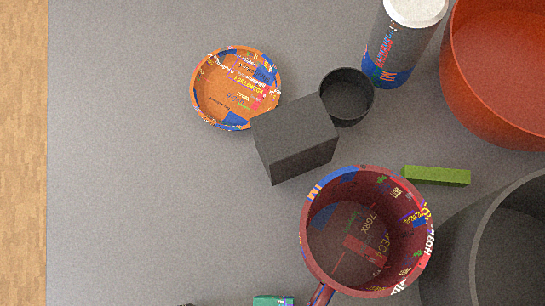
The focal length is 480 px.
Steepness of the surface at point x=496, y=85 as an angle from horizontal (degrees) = 0
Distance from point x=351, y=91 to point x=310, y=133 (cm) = 12
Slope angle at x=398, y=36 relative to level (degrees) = 90
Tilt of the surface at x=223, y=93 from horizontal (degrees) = 0
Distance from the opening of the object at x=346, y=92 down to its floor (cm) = 3
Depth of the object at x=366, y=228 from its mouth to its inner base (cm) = 12
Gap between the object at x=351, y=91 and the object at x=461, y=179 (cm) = 6
